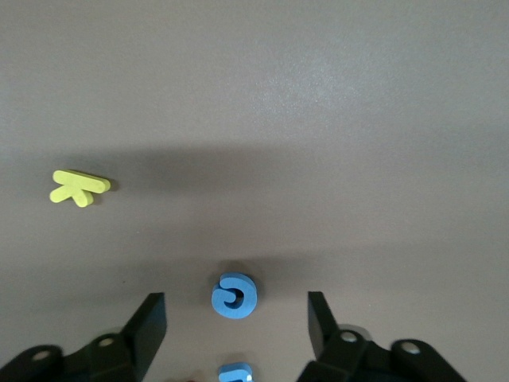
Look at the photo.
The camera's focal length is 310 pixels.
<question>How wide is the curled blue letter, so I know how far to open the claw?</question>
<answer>~3.2 centimeters</answer>
